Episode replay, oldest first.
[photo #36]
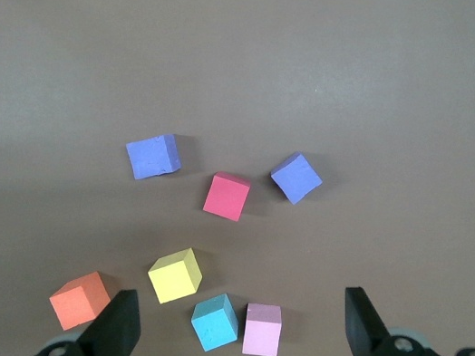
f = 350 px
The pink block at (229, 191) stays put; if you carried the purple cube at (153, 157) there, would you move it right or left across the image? Right
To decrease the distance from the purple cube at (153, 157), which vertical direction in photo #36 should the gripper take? Up
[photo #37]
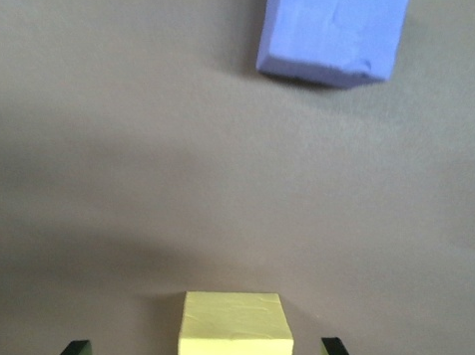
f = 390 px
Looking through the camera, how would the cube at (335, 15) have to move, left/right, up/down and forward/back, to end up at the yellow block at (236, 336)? Left by 1.8 inches, then down by 6.4 inches, then forward by 1.4 inches
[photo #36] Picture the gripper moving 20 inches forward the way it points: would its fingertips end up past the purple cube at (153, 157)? Yes
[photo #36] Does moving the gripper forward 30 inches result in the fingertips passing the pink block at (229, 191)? Yes
